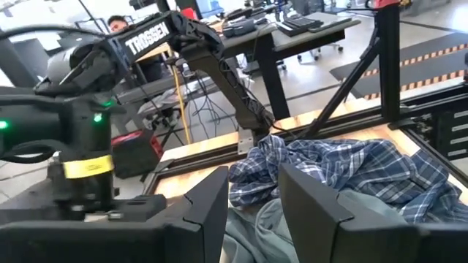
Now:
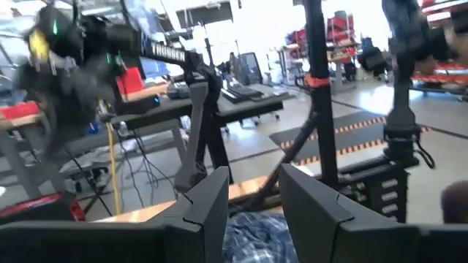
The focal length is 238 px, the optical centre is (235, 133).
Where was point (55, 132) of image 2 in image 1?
moved
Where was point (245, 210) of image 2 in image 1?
[300, 138]
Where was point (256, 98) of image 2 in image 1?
[314, 28]
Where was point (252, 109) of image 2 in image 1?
[309, 41]
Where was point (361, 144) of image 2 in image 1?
[444, 75]
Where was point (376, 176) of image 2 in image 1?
[448, 106]
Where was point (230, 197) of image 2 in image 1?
[286, 129]
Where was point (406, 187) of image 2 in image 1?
out of view
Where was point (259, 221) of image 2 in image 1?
[312, 145]
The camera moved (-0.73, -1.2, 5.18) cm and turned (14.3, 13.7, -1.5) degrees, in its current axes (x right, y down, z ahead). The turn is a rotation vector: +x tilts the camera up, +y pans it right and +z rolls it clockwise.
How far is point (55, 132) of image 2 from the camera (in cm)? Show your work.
Match in image 1: it moved, so can't triangulate
Depth ≈ 33.9 cm
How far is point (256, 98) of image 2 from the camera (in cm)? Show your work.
Match in image 1: (314, 28)
Lens distortion: small
Corrected for the turn = (314, 28) rotated by (-14.3, -13.7, 1.5) degrees = (253, 98)
Shift in x = 253 − 256 = -3 px, too small to triangulate
Depth ≈ 108.9 cm
